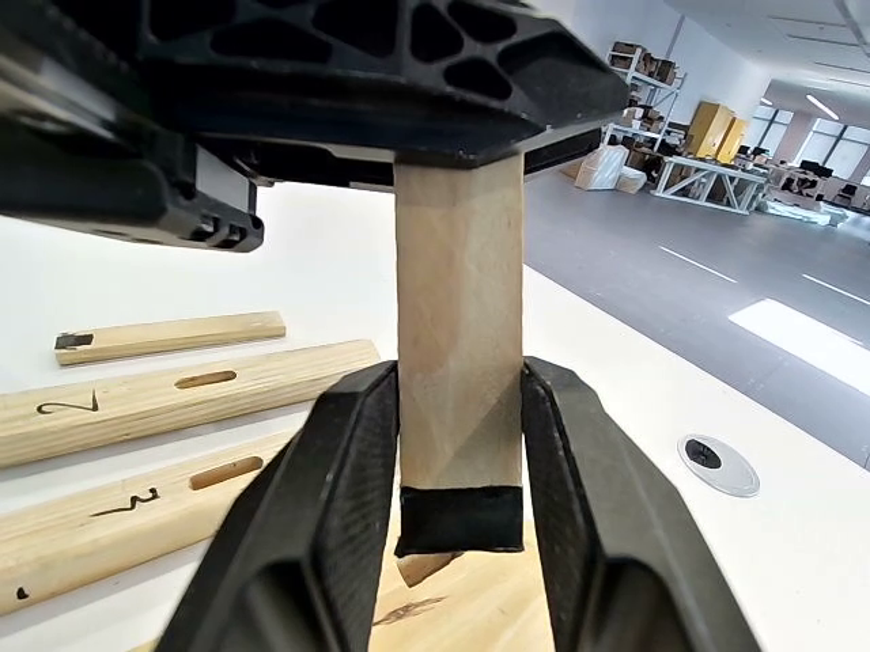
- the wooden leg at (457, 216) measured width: 28 mm
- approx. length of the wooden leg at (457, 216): 84 mm
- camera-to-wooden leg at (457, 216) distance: 89 mm
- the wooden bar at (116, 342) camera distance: 279 mm
